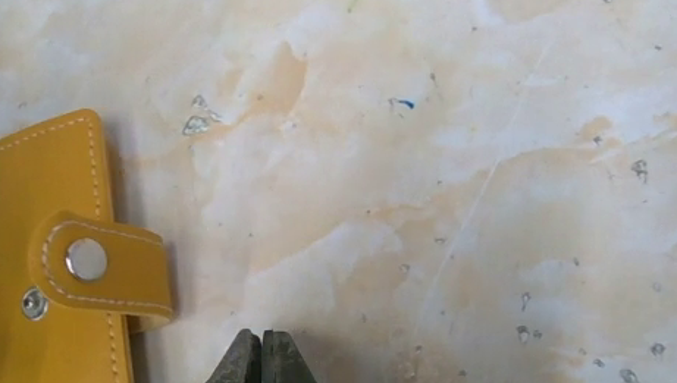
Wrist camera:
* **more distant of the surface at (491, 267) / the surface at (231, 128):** The surface at (231, 128)
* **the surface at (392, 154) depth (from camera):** 15.6 centimetres
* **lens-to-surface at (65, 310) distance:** 15.7 centimetres
